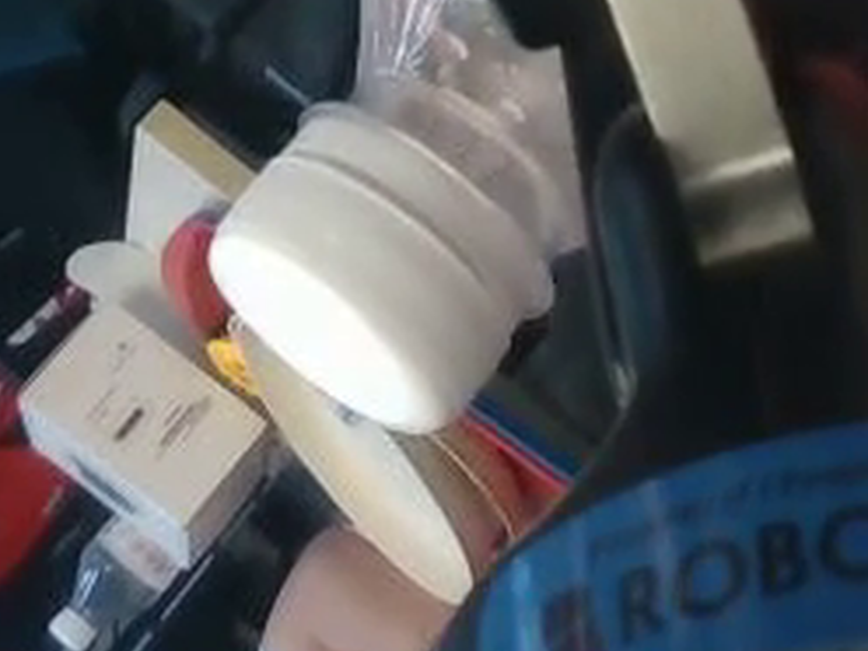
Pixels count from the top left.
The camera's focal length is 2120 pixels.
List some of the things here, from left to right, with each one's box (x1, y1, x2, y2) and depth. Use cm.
white cardboard box: [21, 308, 270, 564], 143.4 cm
white cardboard box: [126, 102, 252, 252], 129.2 cm

